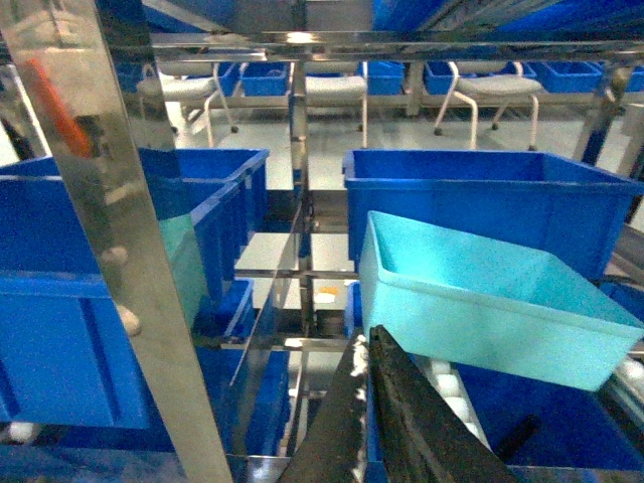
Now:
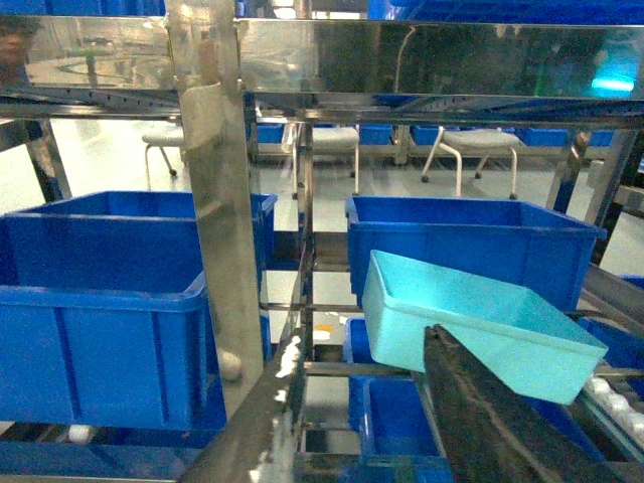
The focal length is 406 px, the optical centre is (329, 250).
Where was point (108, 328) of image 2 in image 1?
[31, 316]
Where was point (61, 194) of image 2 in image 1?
[33, 153]
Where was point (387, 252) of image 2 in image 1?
[387, 212]
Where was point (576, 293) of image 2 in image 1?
[605, 257]
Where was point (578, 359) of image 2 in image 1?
[607, 341]
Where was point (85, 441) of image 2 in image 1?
[28, 441]
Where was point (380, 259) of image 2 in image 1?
[378, 221]
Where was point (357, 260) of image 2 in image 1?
[354, 222]
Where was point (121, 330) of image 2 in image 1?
[46, 318]
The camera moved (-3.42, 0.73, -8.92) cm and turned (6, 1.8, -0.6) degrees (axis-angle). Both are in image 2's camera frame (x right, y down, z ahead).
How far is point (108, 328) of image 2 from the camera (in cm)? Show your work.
In image 1: (31, 316)
Lens distortion: small
Corrected for the turn = (31, 316) rotated by (-6, -1.8, 0.6) degrees = (3, 359)
Parallax in x = 3 - 108 = -105 px
Pixels from centre = 3 - 329 = -326 px
Depth = (focal length * move right - pixels from centre * move ahead) / parallax = (406 * (-3.42) - (-326) * (-8.92)) / (-105) = (-1388.52 - 2907.92) / (-105) = -4296.44 / (-105) = 40.9 cm
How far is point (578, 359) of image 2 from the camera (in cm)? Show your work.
In image 1: (607, 341)
Lens distortion: small
Corrected for the turn = (607, 341) rotated by (-6, -1.8, 0.6) degrees = (595, 387)
Parallax in y = 387 - 359 = 28 px
Pixels from centre = 387 - 250 = 137 px
Depth = (focal length * move down - pixels from centre * move ahead) / parallax = (406 * 0.73 - 137 * (-8.92)) / 28 = (296.38 - (-1222.04)) / 28 = 1518.42 / 28 = 54.2 cm
